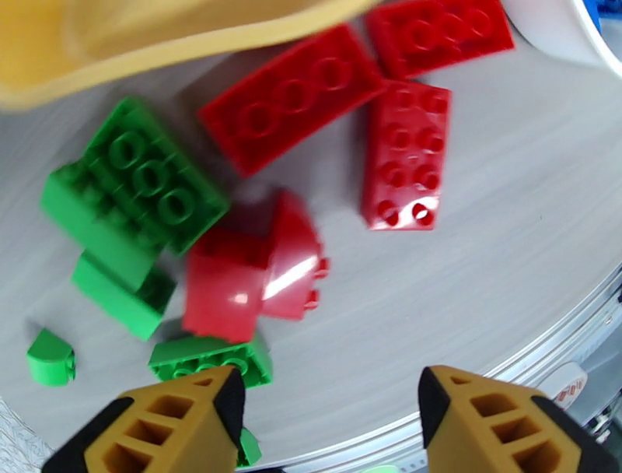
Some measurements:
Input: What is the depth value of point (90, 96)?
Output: About 0.11 metres.
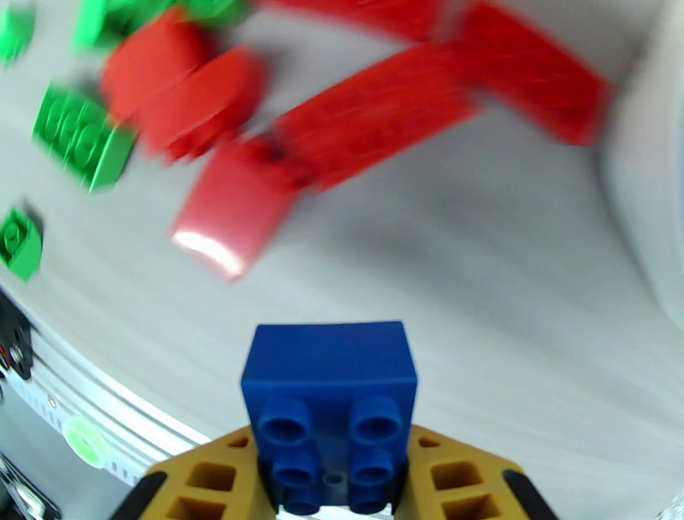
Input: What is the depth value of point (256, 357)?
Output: About 0.06 metres.
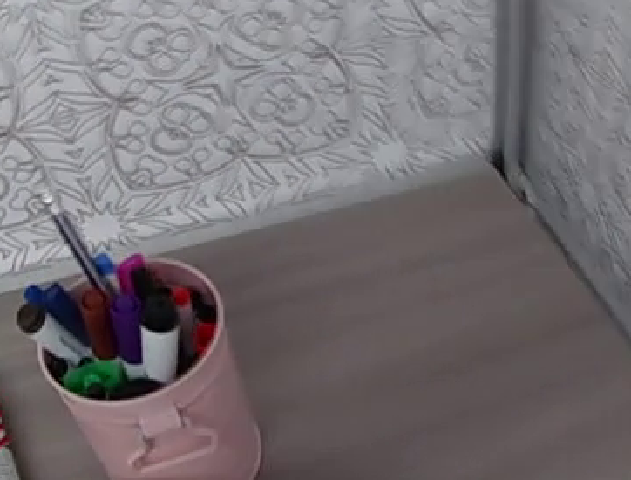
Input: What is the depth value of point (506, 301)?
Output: About 0.47 metres.
